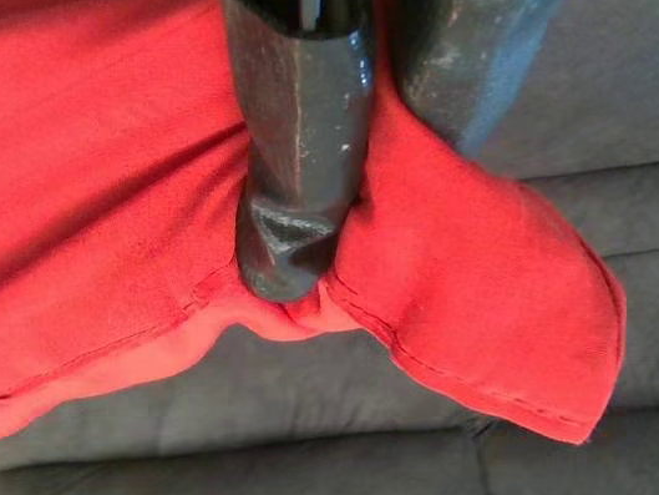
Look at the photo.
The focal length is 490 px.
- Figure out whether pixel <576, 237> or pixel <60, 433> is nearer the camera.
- pixel <576, 237>
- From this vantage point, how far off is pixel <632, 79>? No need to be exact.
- 0.54 meters
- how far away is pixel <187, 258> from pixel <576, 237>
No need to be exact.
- 0.07 meters
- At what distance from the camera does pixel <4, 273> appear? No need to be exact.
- 0.10 meters
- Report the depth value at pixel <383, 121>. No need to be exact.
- 0.06 meters
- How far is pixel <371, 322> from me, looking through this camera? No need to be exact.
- 0.08 meters
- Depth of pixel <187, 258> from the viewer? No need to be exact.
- 0.09 meters
